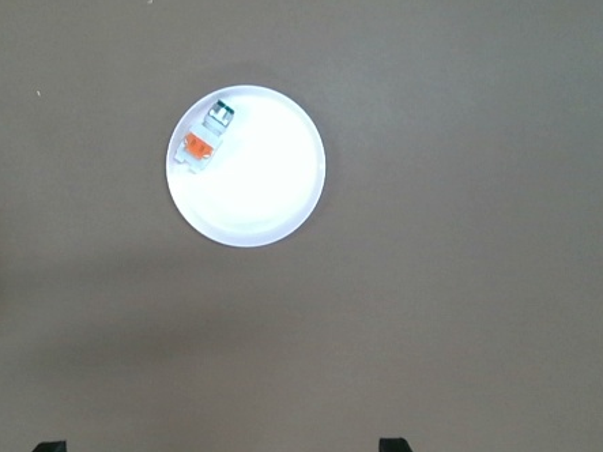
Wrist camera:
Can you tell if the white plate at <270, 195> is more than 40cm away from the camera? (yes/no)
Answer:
Yes
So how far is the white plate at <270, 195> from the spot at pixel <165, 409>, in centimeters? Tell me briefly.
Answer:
As the crow flies, the white plate at <270, 195> to the spot at pixel <165, 409> is 30.4cm.
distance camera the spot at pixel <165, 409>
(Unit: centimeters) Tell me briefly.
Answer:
The spot at pixel <165, 409> lies at roughly 65.2cm from the camera.
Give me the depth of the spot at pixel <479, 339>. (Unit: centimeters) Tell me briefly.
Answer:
The distance from the camera to the spot at pixel <479, 339> is 67.2cm.
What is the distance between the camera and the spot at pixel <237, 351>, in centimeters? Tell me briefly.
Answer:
Along the camera's viewing axis, the spot at pixel <237, 351> is 65.1cm out.
